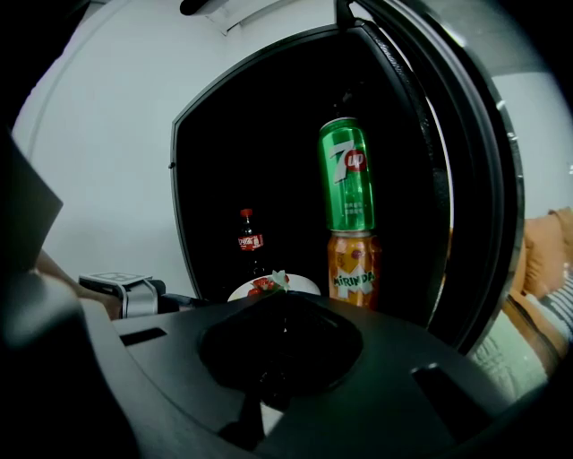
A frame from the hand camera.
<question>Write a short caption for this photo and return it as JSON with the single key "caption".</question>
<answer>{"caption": "Soft drinks and a white plate seen past a dark gripper"}</answer>
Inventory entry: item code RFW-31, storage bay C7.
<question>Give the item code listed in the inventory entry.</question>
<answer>The item code is RFW-31.</answer>
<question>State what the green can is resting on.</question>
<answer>The green can is resting on an orange Mirinda can.</answer>
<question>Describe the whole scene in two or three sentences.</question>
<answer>A wide-angle view past a dark gripper shows drinks and a white plate holding red and pale green items in front of a large black surface. A green 7UP can is stacked on an orange Mirinda can, and a dark bottle with a red cap and red label stands to their left. White walls are visible around the black surface, with orange cushions at the right edge.</answer>
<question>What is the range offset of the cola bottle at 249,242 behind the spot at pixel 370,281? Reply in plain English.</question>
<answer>The cola bottle at 249,242 sits deeper in the scene than the spot at pixel 370,281, by 17.2 centimetres.</answer>
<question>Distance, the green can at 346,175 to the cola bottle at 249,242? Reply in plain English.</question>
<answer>From the green can at 346,175 to the cola bottle at 249,242 it is 23.2 centimetres.</answer>
